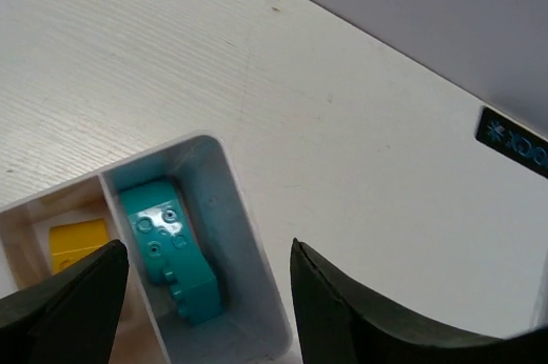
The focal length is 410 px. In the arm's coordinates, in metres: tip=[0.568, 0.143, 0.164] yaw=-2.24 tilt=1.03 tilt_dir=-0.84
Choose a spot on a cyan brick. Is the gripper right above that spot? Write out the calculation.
Cyan brick: pixel (171, 251)
Spot straight below the gripper: (186, 251)
Gap right in the image ≈ -0.008 m
Gap up in the image ≈ 0.000 m
Image right, in the arm's axes = (cos(yaw), sin(yaw)) = (cos(-2.24), sin(-2.24)) = (-0.620, -0.784)
Image up, in the arm's axes = (-sin(yaw), cos(yaw)) = (0.784, -0.620)
Move = gap right × image right + gap up × image up = -0.008 × (-0.620, -0.784) + 0.000 × (0.784, -0.620) = (0.005, 0.006) m
Target = tip + move = (0.568, 0.143) + (0.005, 0.006) = (0.573, 0.149) m
Distance to move = √(0.005² + 0.006²) = 0.008 m
Lined up (within 0.02 m)? 0.008 < 0.02, so yes
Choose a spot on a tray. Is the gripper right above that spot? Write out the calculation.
Tray: pixel (252, 262)
Spot straight below the gripper: (186, 251)
Gap right in the image ≈ 0.022 m
Gap up in the image ≈ -0.004 m
Image right, in the arm's axes = (cos(yaw), sin(yaw)) = (cos(-2.24), sin(-2.24)) = (-0.620, -0.784)
Image up, in the arm's axes = (-sin(yaw), cos(yaw)) = (0.784, -0.620)
Move = gap right × image right + gap up × image up = 0.022 × (-0.620, -0.784) + (-0.004) × (0.784, -0.620) = (-0.017, -0.015) m
Target = tip + move = (0.568, 0.143) + (-0.017, -0.015) = (0.551, 0.128) m
Distance to move = √((-0.017)² + (-0.015)²) = 0.023 m
Lined up (within 0.02 m)? 0.023 ≥ 0.02, so no
